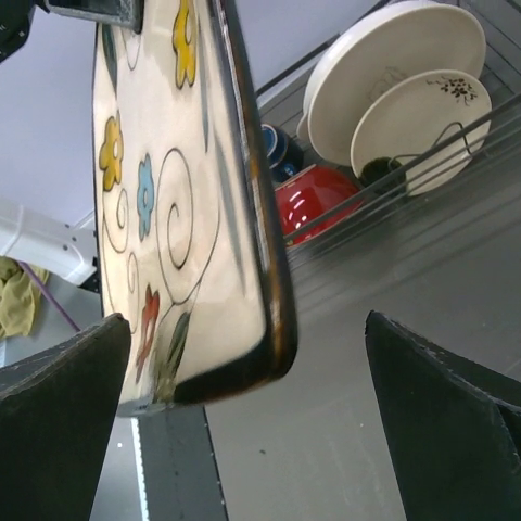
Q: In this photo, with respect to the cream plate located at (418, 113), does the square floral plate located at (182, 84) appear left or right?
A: Left.
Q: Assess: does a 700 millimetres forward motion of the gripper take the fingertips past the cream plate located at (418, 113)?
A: Yes.
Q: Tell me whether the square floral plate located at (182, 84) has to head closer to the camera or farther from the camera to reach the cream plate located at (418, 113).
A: Farther.
